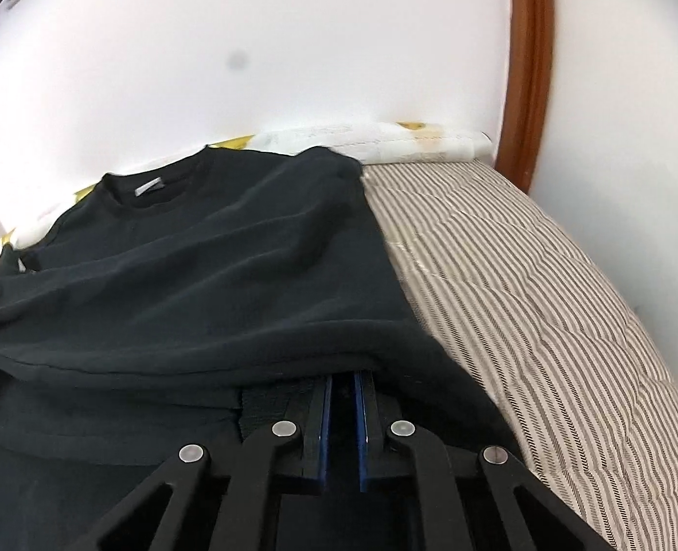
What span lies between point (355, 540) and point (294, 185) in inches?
10.47

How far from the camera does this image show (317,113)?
393 mm

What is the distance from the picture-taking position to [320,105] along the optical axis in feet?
1.266

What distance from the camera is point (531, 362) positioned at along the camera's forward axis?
15.7 centimetres

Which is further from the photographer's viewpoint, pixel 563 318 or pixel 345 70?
pixel 345 70

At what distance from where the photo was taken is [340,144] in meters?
0.371

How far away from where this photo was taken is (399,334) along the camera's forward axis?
0.117 m

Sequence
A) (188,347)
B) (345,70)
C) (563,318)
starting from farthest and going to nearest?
(345,70)
(563,318)
(188,347)

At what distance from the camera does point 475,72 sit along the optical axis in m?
0.372

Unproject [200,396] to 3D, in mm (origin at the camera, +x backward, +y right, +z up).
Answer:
(-129, -69, -59)

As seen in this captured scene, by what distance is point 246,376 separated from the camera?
122 mm

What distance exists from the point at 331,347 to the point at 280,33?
1.348 ft

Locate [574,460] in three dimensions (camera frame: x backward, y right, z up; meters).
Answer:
(-0.106, 0.134, -0.103)

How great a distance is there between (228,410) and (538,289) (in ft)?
0.764

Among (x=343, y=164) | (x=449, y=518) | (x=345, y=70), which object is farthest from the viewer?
(x=345, y=70)

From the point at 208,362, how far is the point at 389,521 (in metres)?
0.109

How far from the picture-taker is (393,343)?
11.5cm

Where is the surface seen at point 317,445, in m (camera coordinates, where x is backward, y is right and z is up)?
(-0.072, -0.006, -0.046)

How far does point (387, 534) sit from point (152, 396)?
13.3 centimetres

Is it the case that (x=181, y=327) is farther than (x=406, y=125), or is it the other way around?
(x=406, y=125)

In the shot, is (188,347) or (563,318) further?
(563,318)

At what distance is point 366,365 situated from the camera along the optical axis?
116 millimetres

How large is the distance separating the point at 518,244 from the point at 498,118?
0.329m
